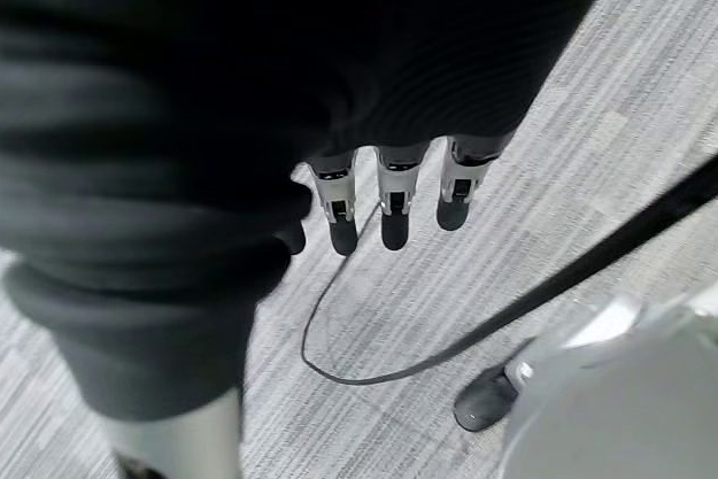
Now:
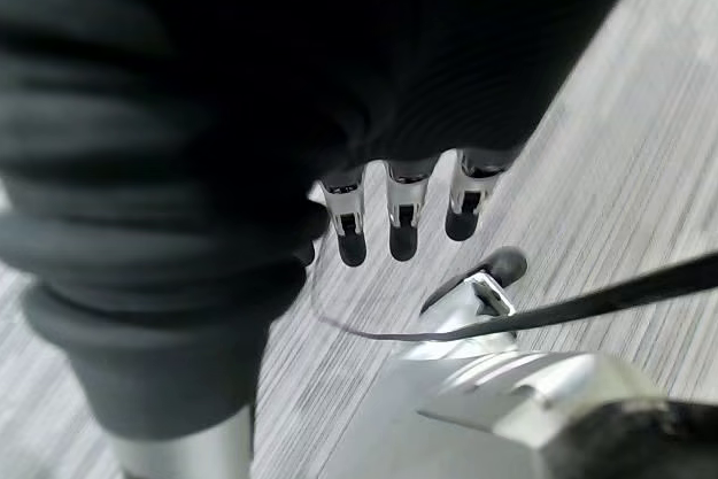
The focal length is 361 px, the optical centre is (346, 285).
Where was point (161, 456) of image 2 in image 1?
on the gripper
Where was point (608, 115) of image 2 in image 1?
[712, 217]
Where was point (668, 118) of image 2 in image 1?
out of view
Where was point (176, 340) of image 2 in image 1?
on the gripper
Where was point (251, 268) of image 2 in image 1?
on the gripper
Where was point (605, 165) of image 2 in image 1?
[698, 279]
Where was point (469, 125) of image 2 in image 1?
on the gripper
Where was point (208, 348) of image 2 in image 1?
on the gripper
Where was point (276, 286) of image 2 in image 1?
on the gripper
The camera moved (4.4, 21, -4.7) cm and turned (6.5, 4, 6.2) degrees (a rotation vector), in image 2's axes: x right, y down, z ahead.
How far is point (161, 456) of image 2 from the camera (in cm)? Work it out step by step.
Match in image 1: it moves with the camera, so can't triangulate
Depth by eye ≈ 8.8 cm
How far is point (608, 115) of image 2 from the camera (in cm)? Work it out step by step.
Match in image 1: (712, 217)
Lens distortion: small
With the camera's turn undone = (712, 217) rotated by (-6.5, -4, -6.2) degrees = (652, 227)
Disparity in y = 227 - 115 = 112 px
Pixels from centre = 227 - 285 = -58 px
Depth = (focal length × move down - pixels from centre × move ahead) / disparity = (361 × 21 - (-58) × (-4.7)) / 112 = (7581 - 272.6) / 112 = 7308.4 / 112 = 65.3 cm
